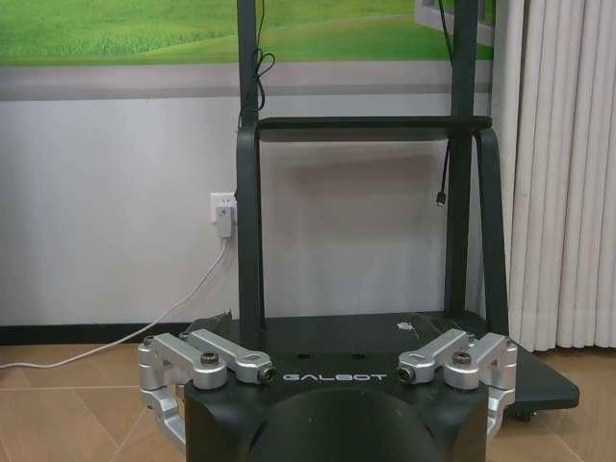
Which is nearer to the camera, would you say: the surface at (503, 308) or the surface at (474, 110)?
surface at (503, 308)
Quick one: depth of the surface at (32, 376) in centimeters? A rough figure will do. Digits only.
92
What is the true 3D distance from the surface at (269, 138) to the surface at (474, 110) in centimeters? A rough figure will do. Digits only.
58
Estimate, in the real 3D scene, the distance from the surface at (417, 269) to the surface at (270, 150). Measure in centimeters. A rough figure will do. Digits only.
54
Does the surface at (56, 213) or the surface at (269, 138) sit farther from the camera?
surface at (56, 213)
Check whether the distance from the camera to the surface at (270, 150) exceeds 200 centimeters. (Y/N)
N
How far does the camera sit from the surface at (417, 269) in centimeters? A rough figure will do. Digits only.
109
